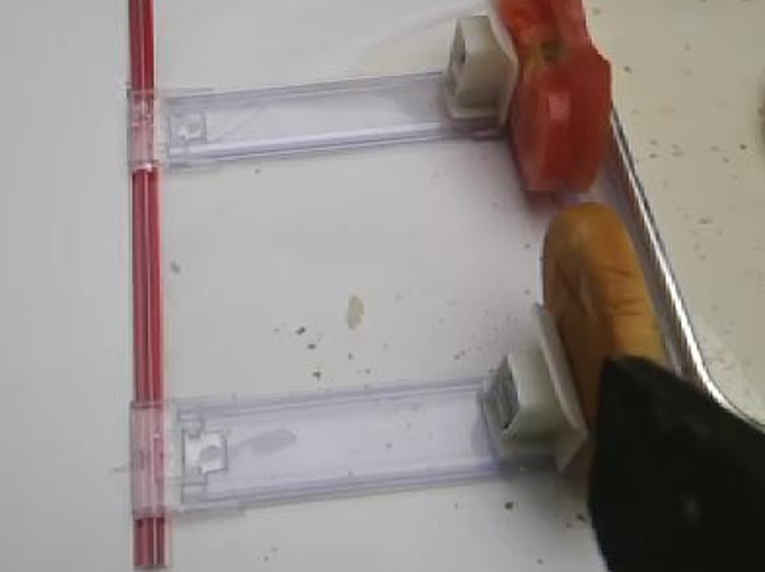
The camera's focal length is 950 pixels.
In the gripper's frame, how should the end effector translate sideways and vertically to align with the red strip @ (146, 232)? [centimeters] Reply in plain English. Move the gripper 4.5cm to the left and 6.7cm down.
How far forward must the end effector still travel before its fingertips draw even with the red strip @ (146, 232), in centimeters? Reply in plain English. The red strip @ (146, 232): 22.4cm.
